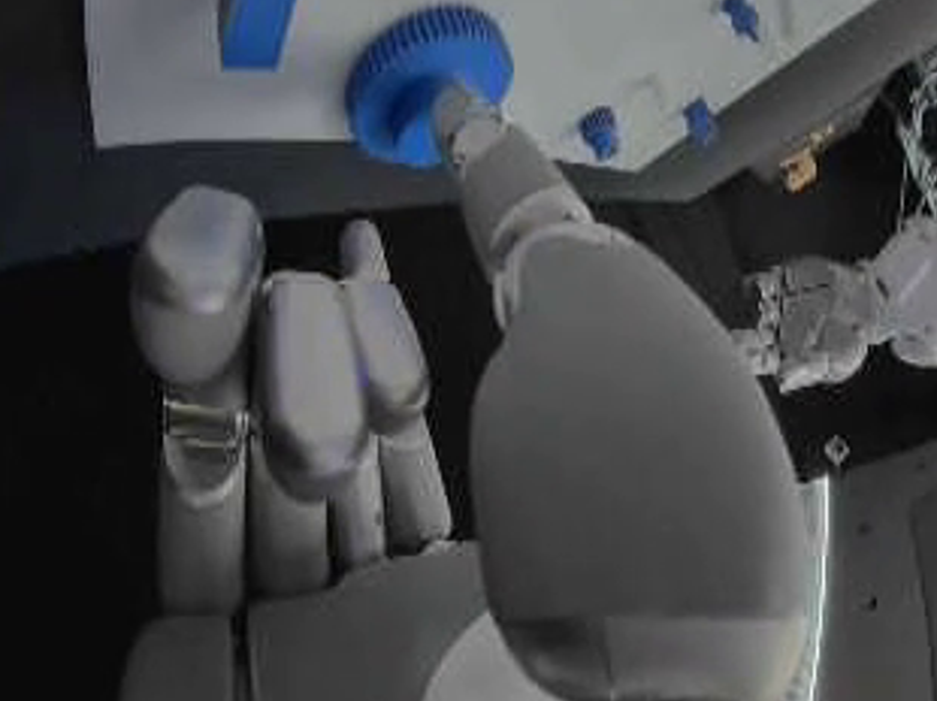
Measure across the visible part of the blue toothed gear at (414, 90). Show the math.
True span: about 5.5 cm
Opposite edges: (361, 142), (490, 19)
Span in the image = sqrt((490 - 361)^2 + (142 - 19)^2) = 178 px
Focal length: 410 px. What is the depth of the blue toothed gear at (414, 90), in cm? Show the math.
Distance = focal length * true span / span in the image = 410 * 5.5 / 178 = 12.7 cm
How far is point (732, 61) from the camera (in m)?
0.213
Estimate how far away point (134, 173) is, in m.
0.120
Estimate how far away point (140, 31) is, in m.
0.074
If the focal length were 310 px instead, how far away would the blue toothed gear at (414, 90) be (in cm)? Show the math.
Distance = focal length * true span / span in the image = 310 * 5.5 / 178 = 9.6 cm
